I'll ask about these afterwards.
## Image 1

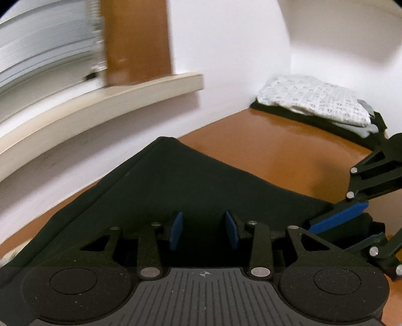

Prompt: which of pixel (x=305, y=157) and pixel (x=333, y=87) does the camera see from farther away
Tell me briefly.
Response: pixel (x=333, y=87)

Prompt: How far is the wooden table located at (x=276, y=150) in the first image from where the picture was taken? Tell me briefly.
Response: 267 mm or so.

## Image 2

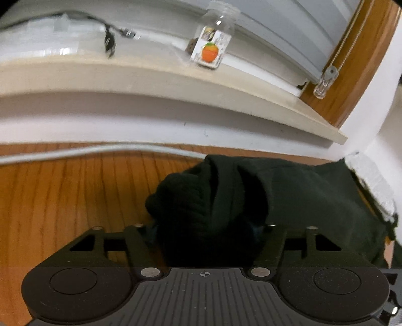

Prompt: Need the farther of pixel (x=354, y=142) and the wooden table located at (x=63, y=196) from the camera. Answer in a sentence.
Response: Pixel (x=354, y=142) sits farther back.

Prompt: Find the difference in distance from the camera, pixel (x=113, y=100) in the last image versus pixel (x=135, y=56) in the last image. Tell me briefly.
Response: Just about 42 mm.

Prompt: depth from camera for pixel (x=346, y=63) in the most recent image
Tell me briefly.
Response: Maybe 282 mm.

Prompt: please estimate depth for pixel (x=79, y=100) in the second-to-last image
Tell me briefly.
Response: Roughly 194 mm.

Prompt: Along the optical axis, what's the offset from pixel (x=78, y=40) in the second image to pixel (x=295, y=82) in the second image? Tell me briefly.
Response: By about 256 mm.

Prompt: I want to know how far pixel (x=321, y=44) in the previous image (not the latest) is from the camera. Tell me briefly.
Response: Depth: 492 mm.

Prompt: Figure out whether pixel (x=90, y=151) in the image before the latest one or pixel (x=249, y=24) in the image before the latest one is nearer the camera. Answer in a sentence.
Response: Pixel (x=90, y=151) in the image before the latest one is the nearer one.

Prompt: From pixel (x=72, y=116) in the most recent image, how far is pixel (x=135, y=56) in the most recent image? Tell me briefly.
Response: approx 101 mm

